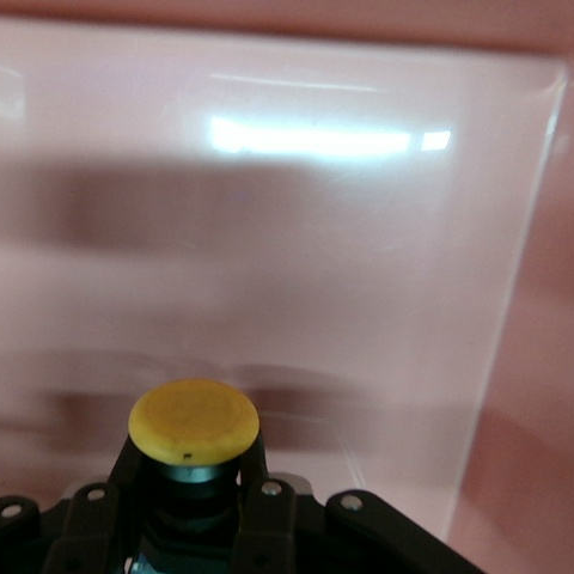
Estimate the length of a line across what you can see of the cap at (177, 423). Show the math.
Actual span: about 4.0 cm
Endpoints: (128, 423), (258, 423)
Span in pixels = 258 - 128 = 130 px
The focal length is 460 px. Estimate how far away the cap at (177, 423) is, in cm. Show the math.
Depth = focal length * actual span / span in pixels = 460 * 4.0 / 130 = 14.2 cm
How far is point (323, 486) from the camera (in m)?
0.194
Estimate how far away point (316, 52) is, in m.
0.150
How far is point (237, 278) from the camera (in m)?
0.173
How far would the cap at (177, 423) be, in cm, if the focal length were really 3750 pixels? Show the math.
Depth = focal length * actual span / span in pixels = 3750 * 4.0 / 130 = 115.4 cm
